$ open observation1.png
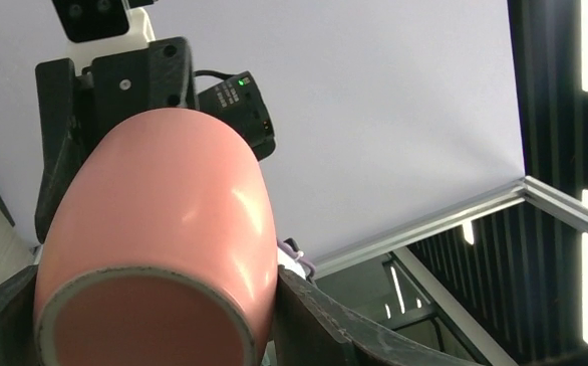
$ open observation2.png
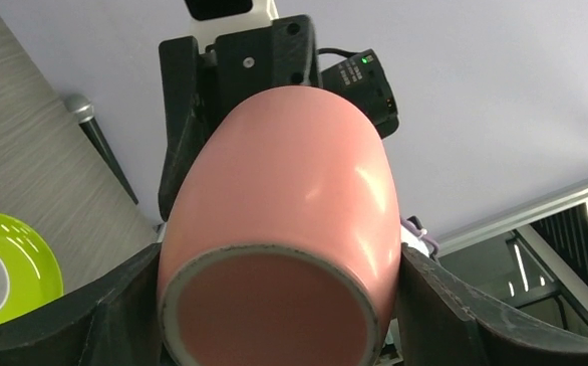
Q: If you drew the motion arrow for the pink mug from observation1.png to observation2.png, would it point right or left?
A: Right.
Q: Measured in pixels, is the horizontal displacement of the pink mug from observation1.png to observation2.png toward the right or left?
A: Right.
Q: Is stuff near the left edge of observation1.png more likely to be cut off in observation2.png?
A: No.
